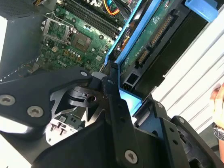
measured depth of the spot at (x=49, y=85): 0.086 meters
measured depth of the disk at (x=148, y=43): 0.116 meters
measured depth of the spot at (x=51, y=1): 0.379 meters
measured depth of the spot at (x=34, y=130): 0.063 meters
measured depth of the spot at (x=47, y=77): 0.091 meters
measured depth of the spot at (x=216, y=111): 0.423 meters
